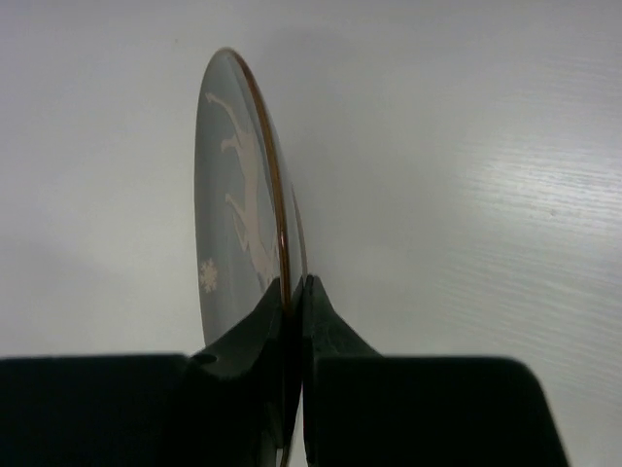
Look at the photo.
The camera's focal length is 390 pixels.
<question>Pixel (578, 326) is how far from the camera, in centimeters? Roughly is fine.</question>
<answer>21</answer>
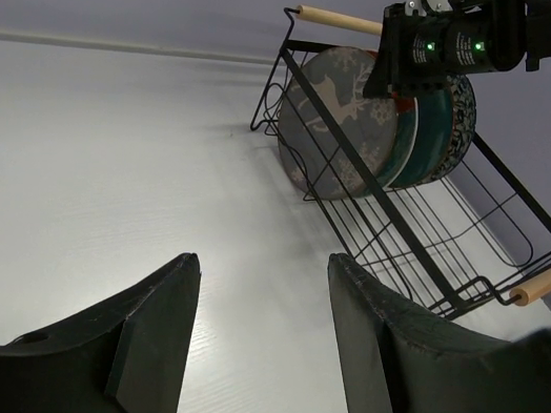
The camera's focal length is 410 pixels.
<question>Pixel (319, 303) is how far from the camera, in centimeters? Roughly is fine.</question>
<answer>50</answer>
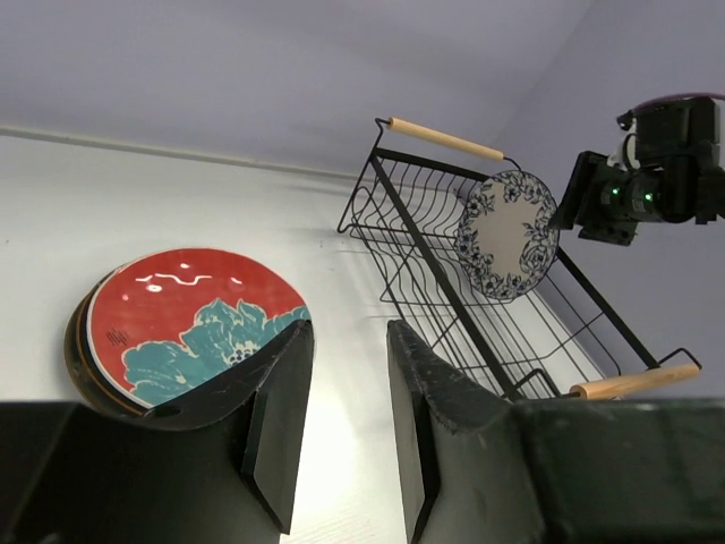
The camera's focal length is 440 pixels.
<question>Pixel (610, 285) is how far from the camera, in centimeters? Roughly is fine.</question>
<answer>83</answer>
